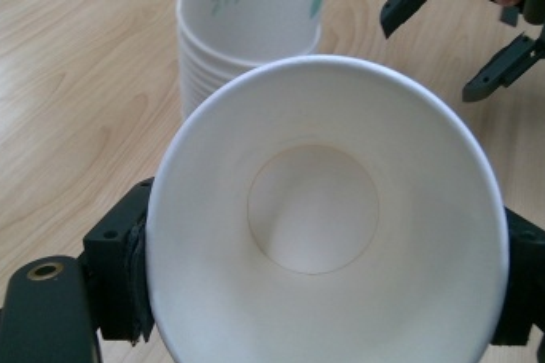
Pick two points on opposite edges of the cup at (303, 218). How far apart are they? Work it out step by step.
Physical size ≈ 7.3 cm
Opposite edges: (148, 218), (504, 218)
Size in pixels = 504 − 148 = 356 px
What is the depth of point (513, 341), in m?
0.075
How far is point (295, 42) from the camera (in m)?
0.158
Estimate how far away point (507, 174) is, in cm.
29.2
